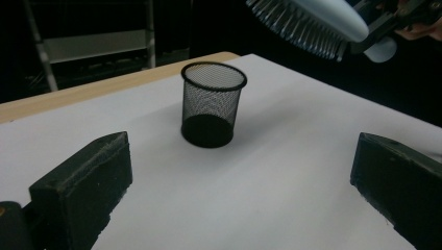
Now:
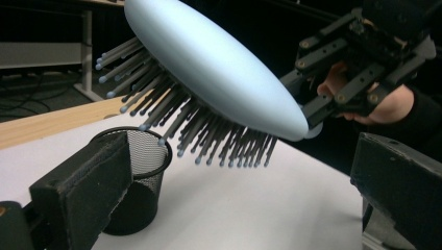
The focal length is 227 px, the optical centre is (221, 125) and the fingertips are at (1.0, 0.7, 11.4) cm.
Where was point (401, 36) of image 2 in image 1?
out of view
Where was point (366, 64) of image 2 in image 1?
out of view
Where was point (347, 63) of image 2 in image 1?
out of view
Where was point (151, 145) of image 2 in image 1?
[227, 73]
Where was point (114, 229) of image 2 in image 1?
[195, 141]
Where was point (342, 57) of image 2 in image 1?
out of view
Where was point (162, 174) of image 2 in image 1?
[239, 92]
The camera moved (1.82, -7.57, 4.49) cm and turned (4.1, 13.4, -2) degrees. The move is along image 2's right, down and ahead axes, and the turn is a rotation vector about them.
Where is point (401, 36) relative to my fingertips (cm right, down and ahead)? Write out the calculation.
Same point in image 1: out of view, so can't triangulate
Estimated depth ≈ 15.8 cm
Right of the camera ≈ 12.7 cm
Down from the camera ≈ -6.2 cm
Offset = (right, down, depth) − fingertips = (12.7, -6.2, 15.8) − (1.0, 0.7, 11.4) = (11.7, -6.9, 4.4) cm
Between the fingers? no
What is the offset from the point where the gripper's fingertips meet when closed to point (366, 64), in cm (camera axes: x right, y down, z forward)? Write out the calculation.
Same point in image 1: out of view, so can't triangulate
Estimated depth ≈ 18.4 cm
Right of the camera ≈ 11.9 cm
Down from the camera ≈ -5.0 cm
Offset = (right, down, depth) − fingertips = (11.9, -5.0, 18.4) − (1.0, 0.7, 11.4) = (10.9, -5.7, 7.0) cm
Between the fingers? no
